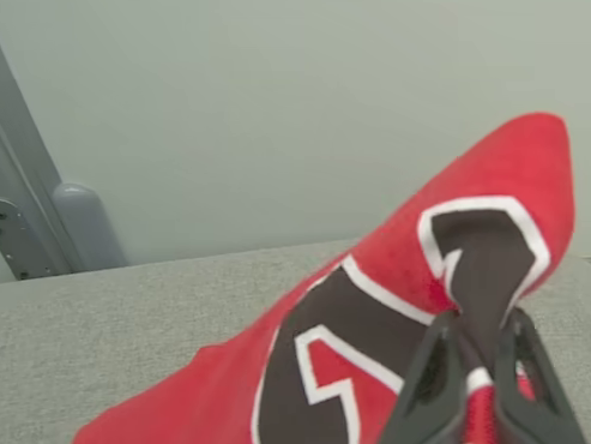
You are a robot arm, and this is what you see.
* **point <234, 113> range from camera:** 611 mm.
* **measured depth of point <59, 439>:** 294 mm.
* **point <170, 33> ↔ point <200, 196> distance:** 174 mm.
